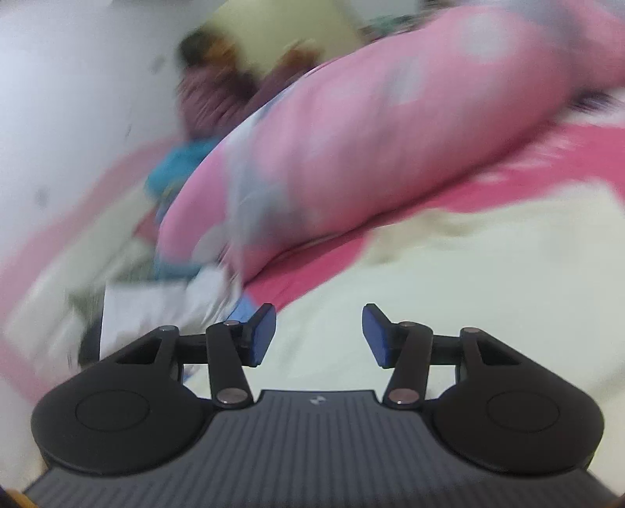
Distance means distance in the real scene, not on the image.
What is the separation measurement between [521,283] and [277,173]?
0.363m

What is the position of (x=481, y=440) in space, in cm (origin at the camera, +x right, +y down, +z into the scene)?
(3.1, 3.7, 4.0)

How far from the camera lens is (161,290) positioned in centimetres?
60.0

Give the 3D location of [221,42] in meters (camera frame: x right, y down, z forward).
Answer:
(-0.317, -0.671, 0.760)

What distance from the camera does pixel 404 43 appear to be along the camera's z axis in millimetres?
388

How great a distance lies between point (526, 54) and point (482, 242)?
0.298 metres

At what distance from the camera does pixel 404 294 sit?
0.310m

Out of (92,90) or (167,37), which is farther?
(167,37)

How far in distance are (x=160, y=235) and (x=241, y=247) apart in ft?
0.762

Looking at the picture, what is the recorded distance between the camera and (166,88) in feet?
5.194

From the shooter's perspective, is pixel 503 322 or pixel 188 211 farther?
pixel 188 211

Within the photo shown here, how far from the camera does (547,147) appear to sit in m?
0.322

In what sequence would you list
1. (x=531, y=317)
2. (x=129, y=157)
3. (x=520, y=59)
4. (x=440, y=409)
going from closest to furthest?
(x=440, y=409) → (x=531, y=317) → (x=520, y=59) → (x=129, y=157)

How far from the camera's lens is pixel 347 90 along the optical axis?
1.336 ft

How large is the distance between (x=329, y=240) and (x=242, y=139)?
0.242 meters

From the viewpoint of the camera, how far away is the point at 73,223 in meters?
0.964

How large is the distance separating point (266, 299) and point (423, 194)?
32.3 cm

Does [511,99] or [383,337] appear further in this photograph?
[511,99]

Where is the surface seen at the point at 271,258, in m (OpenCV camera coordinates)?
(-0.087, 0.023, 0.551)

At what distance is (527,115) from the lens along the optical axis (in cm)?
32.4

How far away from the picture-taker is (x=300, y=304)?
40.4 centimetres

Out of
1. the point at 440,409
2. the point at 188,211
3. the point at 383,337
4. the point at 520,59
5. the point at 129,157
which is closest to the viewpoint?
the point at 440,409

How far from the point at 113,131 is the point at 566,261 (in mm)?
1831
